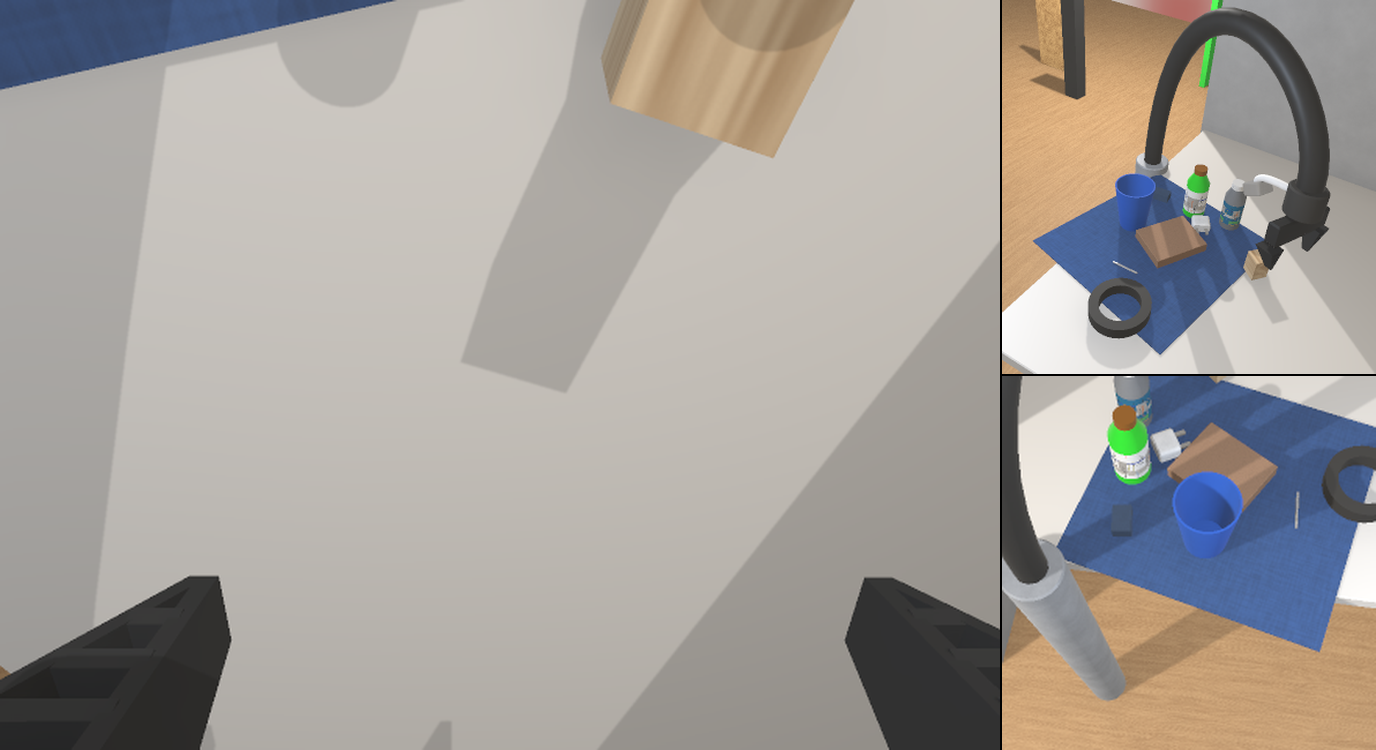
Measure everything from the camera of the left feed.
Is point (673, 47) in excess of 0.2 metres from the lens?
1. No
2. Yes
1.
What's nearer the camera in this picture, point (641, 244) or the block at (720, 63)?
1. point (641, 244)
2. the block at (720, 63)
2.
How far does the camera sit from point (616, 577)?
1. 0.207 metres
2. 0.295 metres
2.
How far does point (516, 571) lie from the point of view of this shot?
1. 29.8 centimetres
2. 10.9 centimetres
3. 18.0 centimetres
1.
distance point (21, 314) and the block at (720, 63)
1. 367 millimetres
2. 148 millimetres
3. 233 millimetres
3.
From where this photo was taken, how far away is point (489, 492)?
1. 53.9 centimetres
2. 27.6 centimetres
2.
